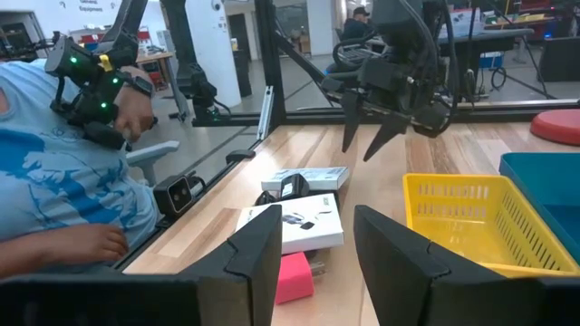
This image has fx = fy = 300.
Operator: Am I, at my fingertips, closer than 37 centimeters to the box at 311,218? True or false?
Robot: True.
